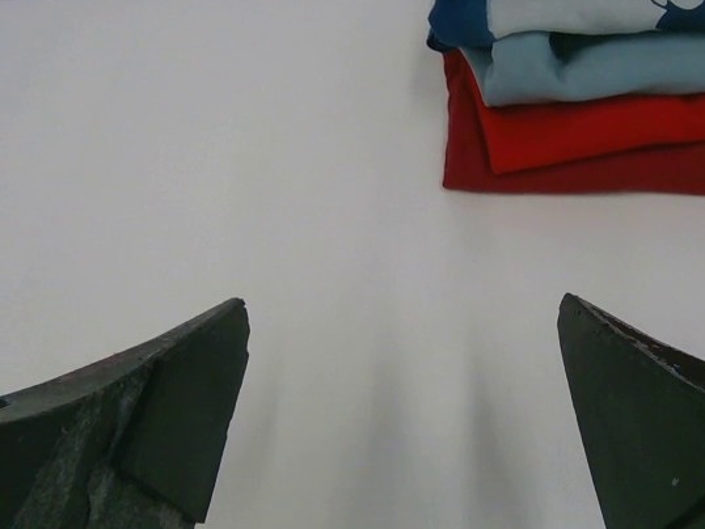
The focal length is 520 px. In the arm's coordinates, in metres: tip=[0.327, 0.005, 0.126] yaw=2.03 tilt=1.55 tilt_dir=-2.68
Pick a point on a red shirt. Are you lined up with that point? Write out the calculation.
Red shirt: at (616, 139)
Where the gripper would land if it went straight down: (428, 436)
Gap right in the image ~ 0.110 m
Gap up in the image ~ 0.144 m
Image right, in the arm's axes = (cos(yaw), sin(yaw)) = (cos(2.03), sin(2.03)) = (-0.443, 0.896)
Image up, in the arm's axes = (-sin(yaw), cos(yaw)) = (-0.896, -0.443)
Move = gap right * image right + gap up * image up = 0.110 * (-0.443, 0.896) + 0.144 * (-0.896, -0.443) = (-0.178, 0.035) m
Target = tip + move = (0.327, 0.005) + (-0.178, 0.035) = (0.149, 0.040) m
Length of the move = sqrt((-0.178)**2 + 0.035**2) = 0.181 m
Lined up (within 0.02 m)? 0.181 >= 0.02, so no
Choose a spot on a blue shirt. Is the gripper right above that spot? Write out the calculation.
Blue shirt: at (629, 67)
Where the gripper would land if it went straight down: (428, 436)
Gap right in the image ~ 0.114 m
Gap up in the image ~ 0.161 m
Image right, in the arm's axes = (cos(yaw), sin(yaw)) = (cos(2.03), sin(2.03)) = (-0.443, 0.896)
Image up, in the arm's axes = (-sin(yaw), cos(yaw)) = (-0.896, -0.443)
Move = gap right * image right + gap up * image up = 0.114 * (-0.443, 0.896) + 0.161 * (-0.896, -0.443) = (-0.195, 0.031) m
Target = tip + move = (0.327, 0.005) + (-0.195, 0.031) = (0.132, 0.036) m
Length of the move = sqrt((-0.195)**2 + 0.031**2) = 0.197 m
Lined up (within 0.02 m)? 0.197 >= 0.02, so no
